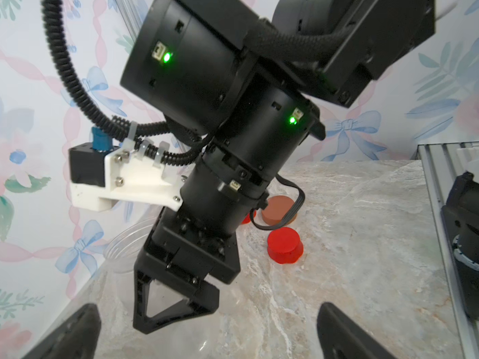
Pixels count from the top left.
Q: How far across, left or right, is the red lid near x=284, y=244 from the jaws (centimetres)? Just the number. Use signs: + is left.
A: -15.1
Q: In gripper-forward terms, how far away is the red lid near x=284, y=244 from the tips (centimetres)? Just the number.
A: 29.2
